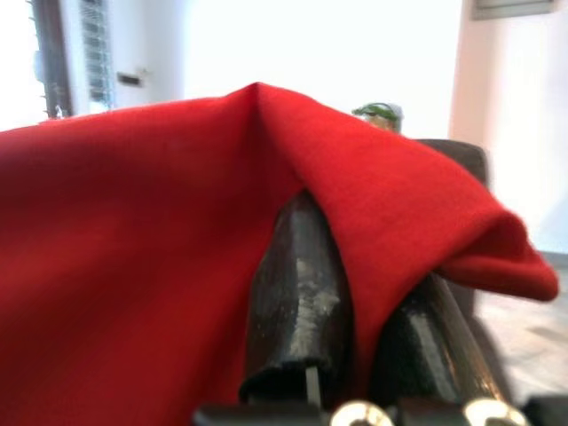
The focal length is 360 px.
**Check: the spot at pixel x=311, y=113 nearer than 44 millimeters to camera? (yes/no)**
no

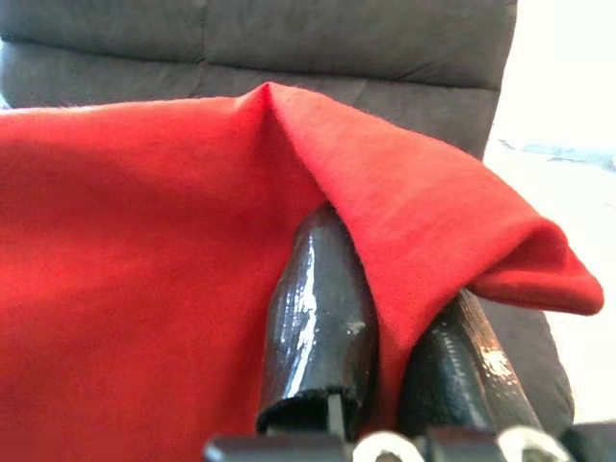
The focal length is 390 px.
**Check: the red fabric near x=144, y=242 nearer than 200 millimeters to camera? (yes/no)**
yes

